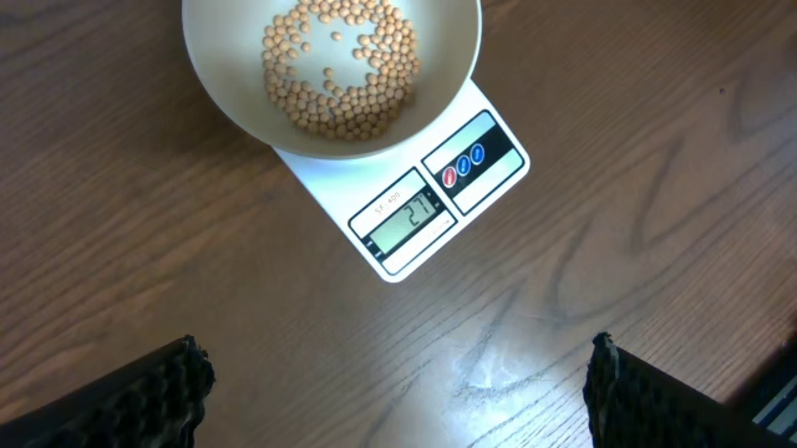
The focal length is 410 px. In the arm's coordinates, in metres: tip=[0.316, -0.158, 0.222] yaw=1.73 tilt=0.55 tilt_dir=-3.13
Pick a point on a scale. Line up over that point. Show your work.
Scale: pixel (498, 168)
Going straight down, the gripper lands at: (374, 291)
Gap right in the picture ≈ 0.096 m
Gap up in the picture ≈ 0.097 m
Picture right, in the arm's axes = (cos(yaw), sin(yaw)) = (cos(1.73), sin(1.73)) = (-0.159, 0.987)
Picture up, in the arm's axes = (-sin(yaw), cos(yaw)) = (-0.987, -0.159)
Move = gap right · picture right + gap up · picture up = 0.096 · (-0.159, 0.987) + 0.097 · (-0.987, -0.159) = (-0.111, 0.079) m
New position = tip + move = (0.316, -0.158) + (-0.111, 0.079) = (0.205, -0.079) m
Distance to move = √((-0.111)² + 0.079²) = 0.136 m
Lined up to begin with (within 0.02 m)? 0.136 ≥ 0.02, so no
